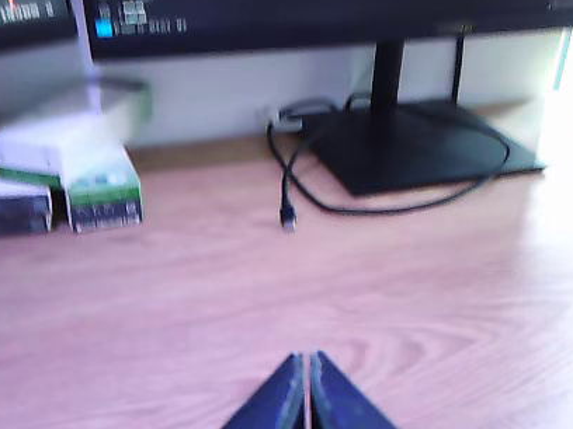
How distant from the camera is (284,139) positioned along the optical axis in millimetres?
591

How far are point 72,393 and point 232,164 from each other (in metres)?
0.279

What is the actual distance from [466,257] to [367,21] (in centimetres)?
19.1

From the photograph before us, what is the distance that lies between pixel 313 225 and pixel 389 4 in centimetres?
17.4

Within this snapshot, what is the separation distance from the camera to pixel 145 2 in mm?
424

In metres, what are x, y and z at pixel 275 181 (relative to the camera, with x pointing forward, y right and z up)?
(0.513, -0.009, 0.027)

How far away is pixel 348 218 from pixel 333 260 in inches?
2.35

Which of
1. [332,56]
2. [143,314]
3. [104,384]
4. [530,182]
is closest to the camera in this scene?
[104,384]

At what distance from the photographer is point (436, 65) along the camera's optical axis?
660 mm

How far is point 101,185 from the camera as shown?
0.430 m

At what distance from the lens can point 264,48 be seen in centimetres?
46.4

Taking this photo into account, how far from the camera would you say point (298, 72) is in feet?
1.989

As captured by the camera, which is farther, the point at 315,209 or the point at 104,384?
the point at 315,209

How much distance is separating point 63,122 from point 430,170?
0.283 metres

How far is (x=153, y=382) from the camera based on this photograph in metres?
0.309

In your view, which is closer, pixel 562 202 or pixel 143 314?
pixel 143 314

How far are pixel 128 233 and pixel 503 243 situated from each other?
0.845 ft

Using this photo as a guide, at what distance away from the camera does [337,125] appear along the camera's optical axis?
0.606 meters

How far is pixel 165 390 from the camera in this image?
0.304m

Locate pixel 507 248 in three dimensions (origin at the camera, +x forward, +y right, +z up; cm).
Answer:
(42.7, 14.8, -2.3)

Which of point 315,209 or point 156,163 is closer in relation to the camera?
point 315,209

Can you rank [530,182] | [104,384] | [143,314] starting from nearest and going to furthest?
[104,384], [143,314], [530,182]

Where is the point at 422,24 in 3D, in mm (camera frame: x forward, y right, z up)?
(491, 103, 145)
